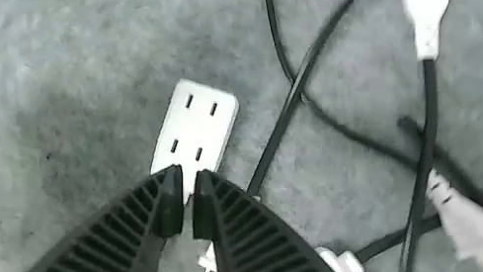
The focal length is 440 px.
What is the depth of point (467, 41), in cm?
21.5
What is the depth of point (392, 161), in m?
0.212
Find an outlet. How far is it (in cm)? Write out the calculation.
Position in the image: (201, 114)
Edges: (160, 132), (222, 153)
Size in pixels = √((222 - 160)² + (153 - 132)²) = 65 px
Real size ≈ 3.1 cm
Distance = focal length · real size / size in pixels = 440 · 3.1 / 65 = 21.0 cm
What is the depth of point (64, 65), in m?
0.239
